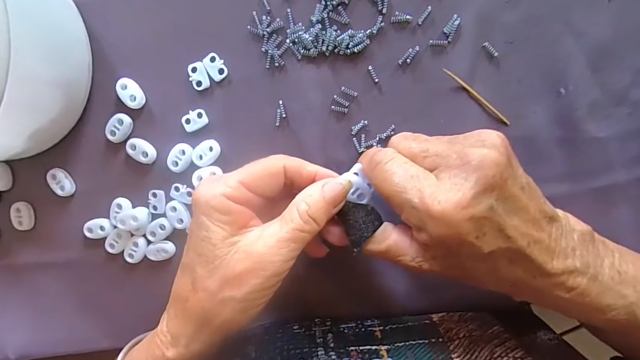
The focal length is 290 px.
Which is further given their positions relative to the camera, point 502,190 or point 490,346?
point 490,346

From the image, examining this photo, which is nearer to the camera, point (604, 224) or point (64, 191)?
point (604, 224)

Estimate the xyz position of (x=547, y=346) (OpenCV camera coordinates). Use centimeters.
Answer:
(16.6, 12.2, 21.0)

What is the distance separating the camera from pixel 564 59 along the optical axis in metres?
0.188

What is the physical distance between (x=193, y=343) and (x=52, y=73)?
0.178 m

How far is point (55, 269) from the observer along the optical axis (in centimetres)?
23.4

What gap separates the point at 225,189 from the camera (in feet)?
0.477

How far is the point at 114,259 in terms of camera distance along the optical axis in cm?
23.0

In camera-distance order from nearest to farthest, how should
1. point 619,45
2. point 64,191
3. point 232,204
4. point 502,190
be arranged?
point 502,190, point 232,204, point 619,45, point 64,191

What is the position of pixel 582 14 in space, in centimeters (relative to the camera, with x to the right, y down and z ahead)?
(16.7, -10.5, 18.3)

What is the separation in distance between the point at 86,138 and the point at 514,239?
0.283 meters

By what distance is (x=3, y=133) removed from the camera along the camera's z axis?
0.160 m

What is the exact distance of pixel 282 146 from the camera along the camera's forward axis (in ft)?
0.687

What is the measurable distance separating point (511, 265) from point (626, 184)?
0.140m

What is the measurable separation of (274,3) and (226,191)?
13.7cm

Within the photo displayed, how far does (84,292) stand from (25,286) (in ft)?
0.159

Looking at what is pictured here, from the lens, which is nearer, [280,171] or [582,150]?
[280,171]

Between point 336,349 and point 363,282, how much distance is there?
56mm

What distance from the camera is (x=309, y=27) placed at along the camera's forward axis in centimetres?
19.5

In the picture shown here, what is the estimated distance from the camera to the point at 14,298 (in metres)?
0.238

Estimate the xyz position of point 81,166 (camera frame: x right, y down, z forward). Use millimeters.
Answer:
(-185, -10, 224)

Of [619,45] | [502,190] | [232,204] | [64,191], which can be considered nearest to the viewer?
[502,190]

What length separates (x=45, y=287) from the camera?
9.27 inches
